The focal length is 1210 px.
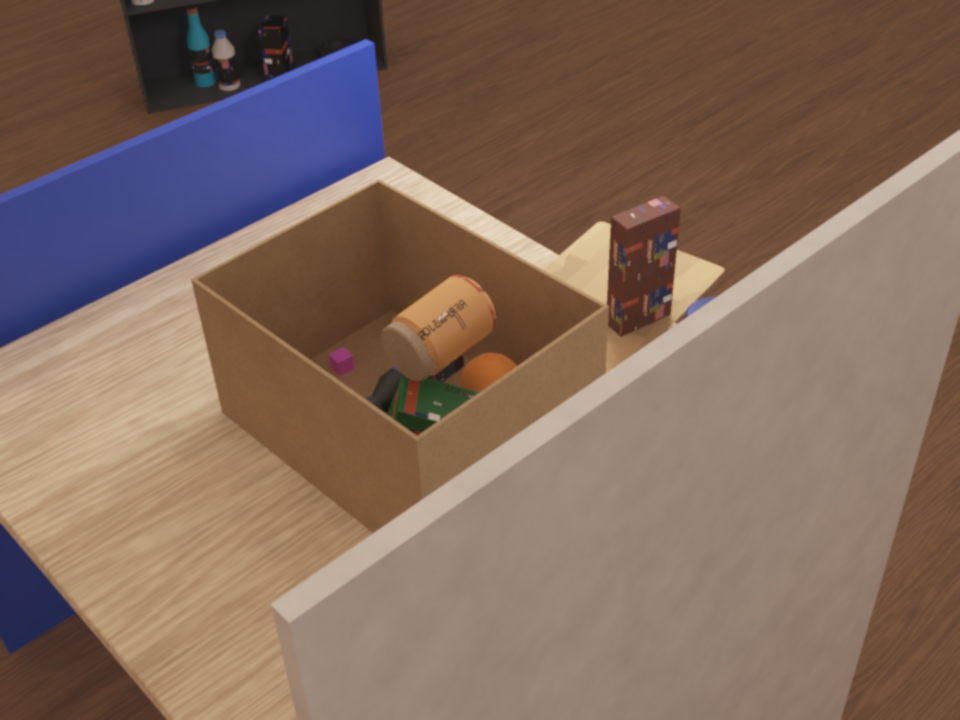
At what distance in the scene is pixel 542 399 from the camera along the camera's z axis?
4.524ft

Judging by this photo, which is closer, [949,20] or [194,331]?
[194,331]

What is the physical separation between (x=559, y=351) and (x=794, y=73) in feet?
7.947

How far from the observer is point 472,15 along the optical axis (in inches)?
151.15

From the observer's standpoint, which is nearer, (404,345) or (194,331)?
(404,345)

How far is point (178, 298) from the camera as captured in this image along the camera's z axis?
1.788 m

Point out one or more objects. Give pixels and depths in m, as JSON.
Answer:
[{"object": "jar", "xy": [438, 328], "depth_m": 1.369}]

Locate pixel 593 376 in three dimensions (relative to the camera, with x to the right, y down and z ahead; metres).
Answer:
(0.135, 0.020, 1.440)

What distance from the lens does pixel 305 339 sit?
1.644 meters

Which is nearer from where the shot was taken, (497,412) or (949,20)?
(497,412)

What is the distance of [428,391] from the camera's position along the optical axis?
141.1 cm

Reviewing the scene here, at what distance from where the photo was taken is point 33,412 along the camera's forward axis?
1610 mm

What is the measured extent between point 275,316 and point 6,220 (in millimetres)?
410

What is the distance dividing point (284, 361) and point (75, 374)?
443 millimetres

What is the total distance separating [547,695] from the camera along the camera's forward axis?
1.067m

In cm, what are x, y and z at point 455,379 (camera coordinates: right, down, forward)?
(-3.3, 2.6, 163.0)

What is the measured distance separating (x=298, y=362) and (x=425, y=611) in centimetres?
55.0

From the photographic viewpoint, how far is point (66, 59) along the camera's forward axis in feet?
12.126
